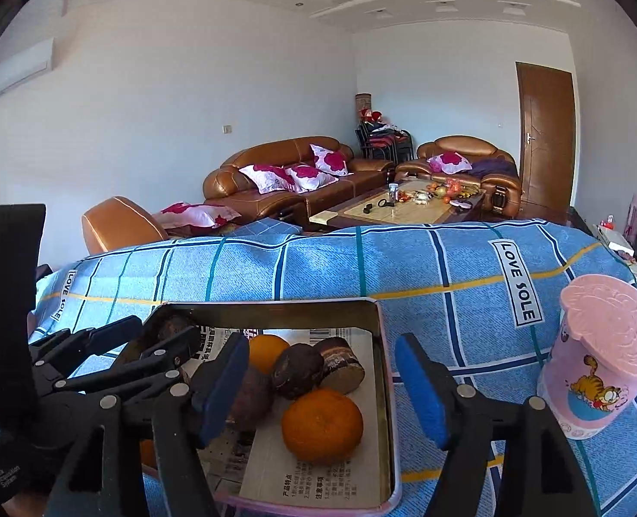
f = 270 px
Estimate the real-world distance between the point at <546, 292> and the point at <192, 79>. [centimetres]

286.9 cm

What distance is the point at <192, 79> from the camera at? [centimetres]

191.7 cm

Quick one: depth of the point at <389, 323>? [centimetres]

21.6 cm

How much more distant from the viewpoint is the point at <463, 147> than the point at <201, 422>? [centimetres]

284.1 cm

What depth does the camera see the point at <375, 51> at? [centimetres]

329.7 cm

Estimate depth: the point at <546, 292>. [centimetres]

18.8 cm

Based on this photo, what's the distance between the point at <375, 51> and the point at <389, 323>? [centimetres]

472.3 cm

